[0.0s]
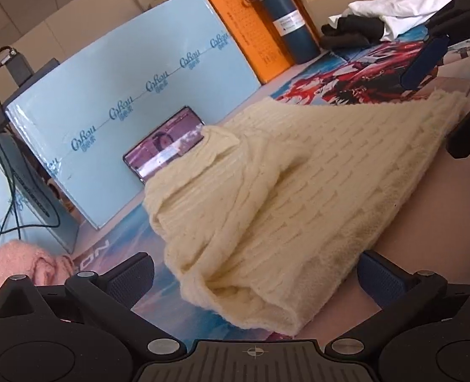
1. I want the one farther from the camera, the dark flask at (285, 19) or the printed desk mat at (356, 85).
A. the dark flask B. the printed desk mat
A
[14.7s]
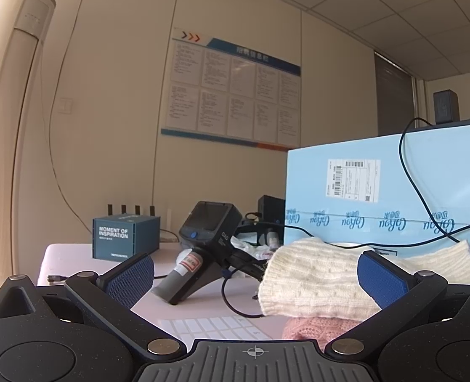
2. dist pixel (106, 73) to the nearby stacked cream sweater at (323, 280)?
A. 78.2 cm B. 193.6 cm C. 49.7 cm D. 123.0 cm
B
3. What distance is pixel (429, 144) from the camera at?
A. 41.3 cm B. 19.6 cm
A
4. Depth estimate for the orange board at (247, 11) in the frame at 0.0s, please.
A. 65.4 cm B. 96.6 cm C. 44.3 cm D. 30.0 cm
A
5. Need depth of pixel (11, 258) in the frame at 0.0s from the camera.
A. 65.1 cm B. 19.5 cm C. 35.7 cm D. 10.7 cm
C
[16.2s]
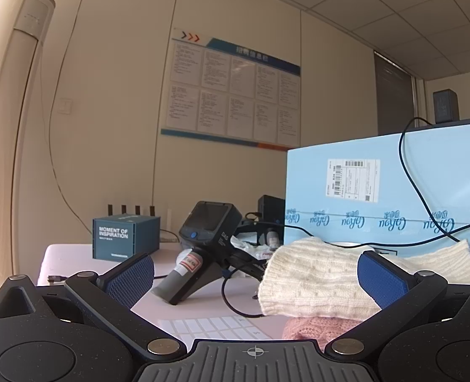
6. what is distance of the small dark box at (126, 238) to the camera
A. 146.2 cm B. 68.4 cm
B
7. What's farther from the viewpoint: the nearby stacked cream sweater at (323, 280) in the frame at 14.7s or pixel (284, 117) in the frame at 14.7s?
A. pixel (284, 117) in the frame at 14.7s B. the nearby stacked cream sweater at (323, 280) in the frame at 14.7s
A
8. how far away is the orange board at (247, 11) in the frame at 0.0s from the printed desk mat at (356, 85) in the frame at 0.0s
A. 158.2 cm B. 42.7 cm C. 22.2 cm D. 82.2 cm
B
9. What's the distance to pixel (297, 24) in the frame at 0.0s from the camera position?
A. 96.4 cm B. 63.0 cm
B
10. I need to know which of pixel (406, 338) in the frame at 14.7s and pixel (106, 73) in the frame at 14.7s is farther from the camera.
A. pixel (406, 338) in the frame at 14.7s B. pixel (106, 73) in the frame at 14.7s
B
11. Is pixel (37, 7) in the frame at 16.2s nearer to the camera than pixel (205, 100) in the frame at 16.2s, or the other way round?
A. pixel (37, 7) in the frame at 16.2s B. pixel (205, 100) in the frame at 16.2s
A
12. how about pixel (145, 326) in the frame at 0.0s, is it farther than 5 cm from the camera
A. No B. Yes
B
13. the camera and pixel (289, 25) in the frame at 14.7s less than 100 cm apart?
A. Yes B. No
B
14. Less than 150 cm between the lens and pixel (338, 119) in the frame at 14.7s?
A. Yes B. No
B
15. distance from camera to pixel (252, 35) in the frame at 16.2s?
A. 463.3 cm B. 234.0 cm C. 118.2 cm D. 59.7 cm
B
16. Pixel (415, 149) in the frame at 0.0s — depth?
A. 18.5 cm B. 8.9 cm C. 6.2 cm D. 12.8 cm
A
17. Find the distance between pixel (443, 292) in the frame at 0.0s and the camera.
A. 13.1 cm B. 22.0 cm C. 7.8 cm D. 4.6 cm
C
